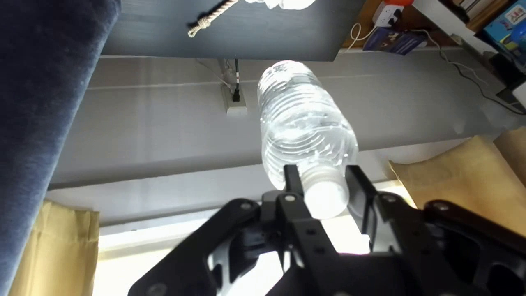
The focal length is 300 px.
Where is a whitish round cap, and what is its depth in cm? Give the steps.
Position in the image: (328, 201)
Edges: (321, 166), (330, 217)
Apparent span = √((330 - 321)² + (217 - 166)²) = 52 px
Actual span ≈ 2.8 cm
Distance = focal length × actual span / apparent span = 300 × 2.8 / 52 = 16.2 cm
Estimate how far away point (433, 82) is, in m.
1.471
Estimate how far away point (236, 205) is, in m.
0.118
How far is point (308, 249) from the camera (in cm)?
8.8
